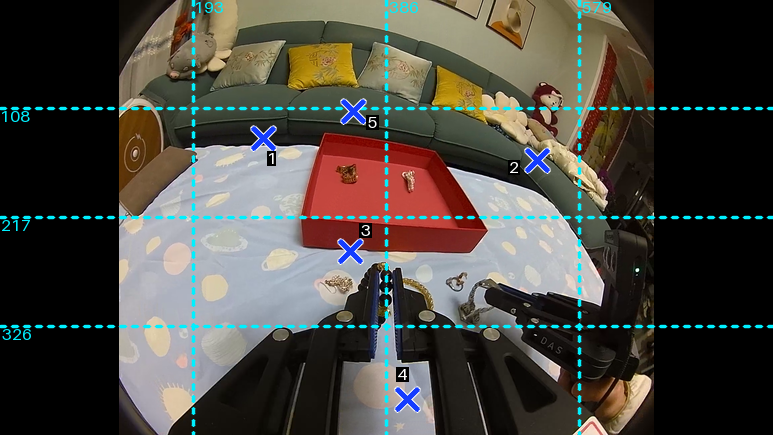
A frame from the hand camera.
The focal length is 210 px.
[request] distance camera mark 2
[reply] Approximately 108.5cm.
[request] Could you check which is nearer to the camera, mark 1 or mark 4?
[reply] Mark 4.
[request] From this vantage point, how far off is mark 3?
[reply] Approximately 24.9cm.
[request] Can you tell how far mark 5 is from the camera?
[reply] Approximately 82.0cm.
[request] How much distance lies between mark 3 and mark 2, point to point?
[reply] Approximately 143.4cm.
